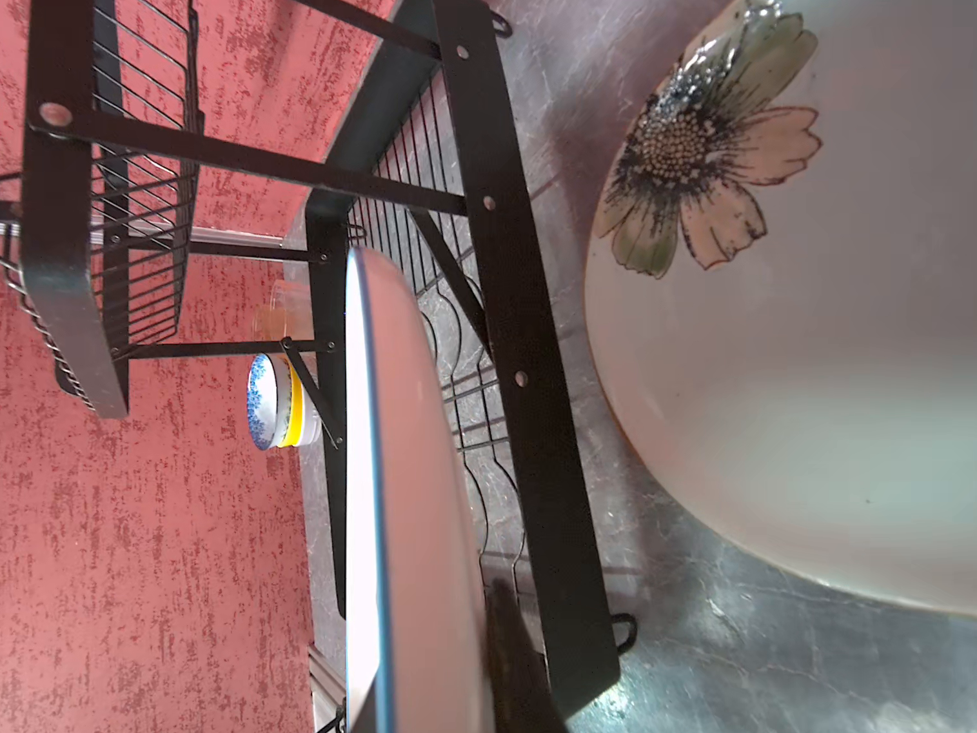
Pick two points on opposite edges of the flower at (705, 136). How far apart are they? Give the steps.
Physical size ≈ 6.3 cm
Endpoints: (647, 100), (779, 183)
Size in the image = sqrt((779 - 647)^2 + (183 - 100)^2) = 156 px
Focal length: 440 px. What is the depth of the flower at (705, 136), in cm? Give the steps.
Distance = focal length * physical size / size in the image = 440 * 6.3 / 156 = 17.8 cm
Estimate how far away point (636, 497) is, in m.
0.235
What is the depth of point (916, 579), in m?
0.129
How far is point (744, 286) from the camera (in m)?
0.173
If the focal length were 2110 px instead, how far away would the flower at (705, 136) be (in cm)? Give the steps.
Distance = focal length * physical size / size in the image = 2110 * 6.3 / 156 = 85.2 cm
